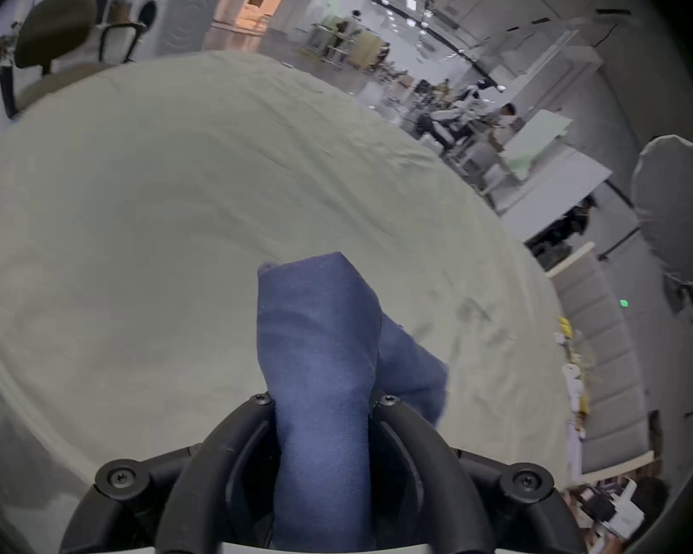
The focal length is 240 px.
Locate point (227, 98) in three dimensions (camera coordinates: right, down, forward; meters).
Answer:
(-0.217, -0.343, 0.337)

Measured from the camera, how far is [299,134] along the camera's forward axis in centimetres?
37.5

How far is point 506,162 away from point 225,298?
4304 mm

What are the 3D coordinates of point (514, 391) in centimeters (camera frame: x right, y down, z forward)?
(31.1, 20.4, 34.2)

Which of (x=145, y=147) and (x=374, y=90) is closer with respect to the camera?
(x=145, y=147)

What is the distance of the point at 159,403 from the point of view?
112 mm

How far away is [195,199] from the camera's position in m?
0.205

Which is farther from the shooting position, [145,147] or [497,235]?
[497,235]

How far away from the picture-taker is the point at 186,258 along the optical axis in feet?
0.569

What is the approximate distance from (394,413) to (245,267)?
0.573 feet

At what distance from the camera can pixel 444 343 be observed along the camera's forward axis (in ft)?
0.947

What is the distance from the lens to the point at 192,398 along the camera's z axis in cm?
12.6

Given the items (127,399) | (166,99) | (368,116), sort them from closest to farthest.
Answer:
(127,399)
(166,99)
(368,116)

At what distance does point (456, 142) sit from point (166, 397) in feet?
14.563

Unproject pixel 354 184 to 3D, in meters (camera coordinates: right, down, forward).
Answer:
(0.015, -0.148, 0.368)

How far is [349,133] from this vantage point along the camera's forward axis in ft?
1.619

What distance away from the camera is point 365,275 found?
273 millimetres

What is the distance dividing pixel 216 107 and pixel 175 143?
0.475 ft

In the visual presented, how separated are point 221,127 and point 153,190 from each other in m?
0.170

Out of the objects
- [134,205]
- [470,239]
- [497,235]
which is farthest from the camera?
[497,235]

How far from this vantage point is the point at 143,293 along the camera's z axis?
0.139 metres

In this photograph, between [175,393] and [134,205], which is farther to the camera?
[134,205]

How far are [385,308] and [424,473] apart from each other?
217 mm
